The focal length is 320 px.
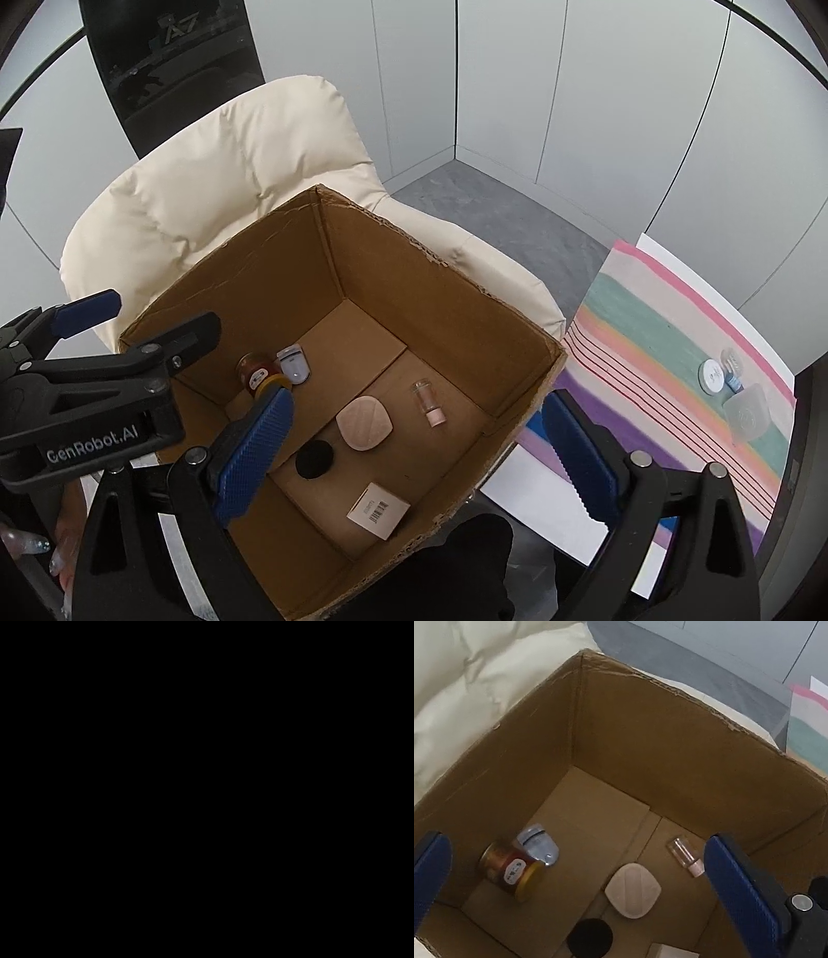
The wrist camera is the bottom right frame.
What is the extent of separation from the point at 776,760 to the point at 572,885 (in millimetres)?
275

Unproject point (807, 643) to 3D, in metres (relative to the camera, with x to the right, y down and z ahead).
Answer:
(0.694, -0.483, 0.905)

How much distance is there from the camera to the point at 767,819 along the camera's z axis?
335 mm

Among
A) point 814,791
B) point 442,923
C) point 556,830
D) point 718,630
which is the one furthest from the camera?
point 718,630

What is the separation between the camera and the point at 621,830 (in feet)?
1.395

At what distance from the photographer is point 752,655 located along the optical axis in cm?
108.4

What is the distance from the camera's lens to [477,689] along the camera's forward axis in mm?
377

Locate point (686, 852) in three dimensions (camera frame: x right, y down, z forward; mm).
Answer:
(91, 88, 425)

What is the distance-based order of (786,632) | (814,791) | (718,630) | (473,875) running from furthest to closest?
(718,630), (786,632), (473,875), (814,791)

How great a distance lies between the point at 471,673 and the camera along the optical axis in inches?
14.37

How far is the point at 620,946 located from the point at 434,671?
0.402 m

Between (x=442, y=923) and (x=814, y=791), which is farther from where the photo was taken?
(x=814, y=791)

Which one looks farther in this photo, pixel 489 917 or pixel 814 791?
pixel 489 917

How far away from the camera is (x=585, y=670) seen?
0.967 ft

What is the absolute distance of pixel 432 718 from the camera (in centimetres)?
32.9

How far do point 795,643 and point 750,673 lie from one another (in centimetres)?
24.9

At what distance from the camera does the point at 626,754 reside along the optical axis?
1.229ft

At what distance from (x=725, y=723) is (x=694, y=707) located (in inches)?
1.26

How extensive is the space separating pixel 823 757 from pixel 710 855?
0.508m

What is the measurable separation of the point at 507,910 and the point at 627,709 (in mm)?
278

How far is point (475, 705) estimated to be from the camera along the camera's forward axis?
377 millimetres

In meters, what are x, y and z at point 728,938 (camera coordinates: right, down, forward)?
(0.124, 0.169, 0.314)

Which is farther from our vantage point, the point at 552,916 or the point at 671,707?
the point at 552,916
